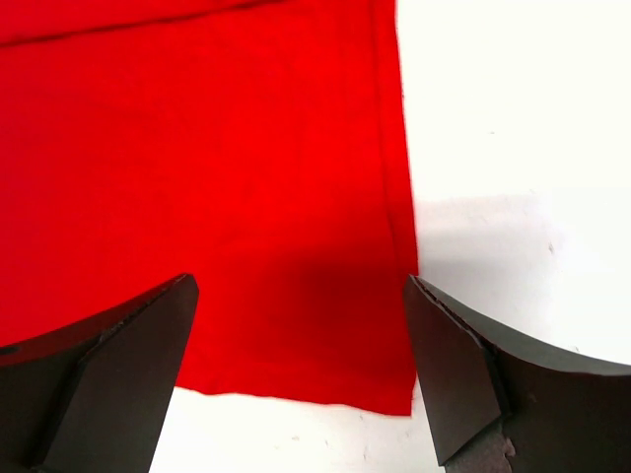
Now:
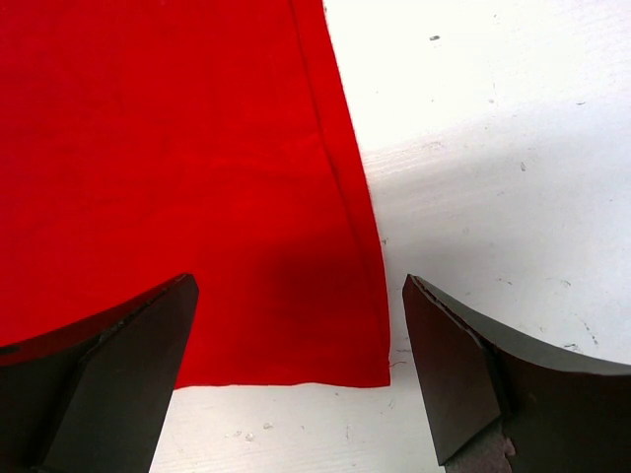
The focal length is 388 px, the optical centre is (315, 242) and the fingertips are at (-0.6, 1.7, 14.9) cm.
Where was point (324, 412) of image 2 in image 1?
[348, 431]
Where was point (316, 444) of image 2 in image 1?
[336, 459]
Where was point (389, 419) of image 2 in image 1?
[404, 446]
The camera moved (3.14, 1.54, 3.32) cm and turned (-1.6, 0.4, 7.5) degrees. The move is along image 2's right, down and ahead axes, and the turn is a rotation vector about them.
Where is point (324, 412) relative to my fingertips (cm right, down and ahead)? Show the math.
Match in image 1: (348, 431)
Lens distortion: small
Without the rotation = (348, 431) rotated by (1.6, -0.4, -7.5) degrees = (368, 412)
Shift in x = 368 − 324 = 44 px
Pixels from centre = 368 − 315 = 53 px
Depth = (focal length × move right − pixels from centre × move ahead) / shift = (388 × 3.14 − 53 × 3.32) / 44 = (1218.32 − 175.96) / 44 = 1042.36 / 44 = 23.7 cm
Right of the camera = (x − centre x) × depth / focal length = (324 − 315) × 23.7 / 388 = 0.5 cm
Down from the camera = (y − centre y) × depth / focal length = (412 − 242) × 23.7 / 388 = 10.4 cm
From the fingertips = (right, down, depth) − fingertips = (0.5, 10.4, 23.7) − (-0.6, 1.7, 14.9) = (1.1, 8.7, 8.8) cm
Between the fingers? no
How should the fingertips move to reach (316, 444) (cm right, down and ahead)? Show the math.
Match in image 1: (336, 459)
Lens distortion: small
Without the rotation = (336, 459) rotated by (1.6, -0.4, -7.5) degrees = (360, 441)
Shift in x = 360 − 316 = 44 px
Pixels from centre = 360 − 315 = 45 px
Depth = (focal length × move right − pixels from centre × move ahead) / shift = (388 × 3.14 − 45 × 3.32) / 44 = (1218.32 − 149.4) / 44 = 1068.92 / 44 = 24.3 cm
Right of the camera ≈ 0.1 cm
Down from the camera ≈ 12.8 cm
From the fingertips = (right, down, depth) − fingertips = (0.1, 12.8, 24.3) − (-0.6, 1.7, 14.9) = (0.7, 11.1, 9.4) cm
Between the fingers? no
